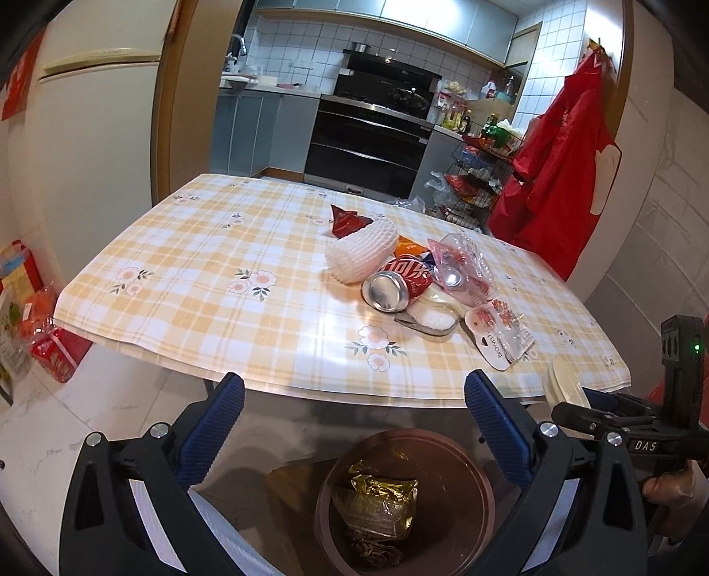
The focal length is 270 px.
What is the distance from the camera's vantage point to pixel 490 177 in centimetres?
139.7

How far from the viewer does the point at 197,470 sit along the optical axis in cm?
6.1

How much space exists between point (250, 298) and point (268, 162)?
2.13m

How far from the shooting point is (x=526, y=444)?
0.195 ft

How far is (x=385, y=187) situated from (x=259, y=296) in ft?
6.74

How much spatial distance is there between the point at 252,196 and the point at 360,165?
5.584ft

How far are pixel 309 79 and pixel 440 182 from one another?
169.1 centimetres

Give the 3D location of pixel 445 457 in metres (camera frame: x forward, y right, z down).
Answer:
(0.357, 0.147, 0.258)

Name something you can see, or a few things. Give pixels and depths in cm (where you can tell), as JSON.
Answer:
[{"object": "cream lid", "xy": [565, 386]}, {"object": "table", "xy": [199, 262], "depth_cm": 35.7}, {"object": "crumpled clear pack", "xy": [461, 270]}, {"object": "dark red wrapper", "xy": [346, 220], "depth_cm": 50.7}, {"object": "white foam net sleeve", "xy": [361, 257]}, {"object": "crumpled gold wrapper", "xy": [383, 488]}]

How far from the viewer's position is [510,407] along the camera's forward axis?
77 mm

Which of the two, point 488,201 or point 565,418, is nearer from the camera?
point 565,418

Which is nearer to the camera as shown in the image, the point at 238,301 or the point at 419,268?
the point at 238,301

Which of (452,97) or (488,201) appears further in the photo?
(452,97)

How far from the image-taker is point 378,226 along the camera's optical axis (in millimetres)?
425

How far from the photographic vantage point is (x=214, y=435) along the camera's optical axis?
7.7cm

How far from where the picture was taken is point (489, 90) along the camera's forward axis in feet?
5.00

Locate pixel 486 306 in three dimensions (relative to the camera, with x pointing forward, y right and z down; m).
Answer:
(0.414, 0.221, 0.021)

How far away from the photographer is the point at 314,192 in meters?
0.69
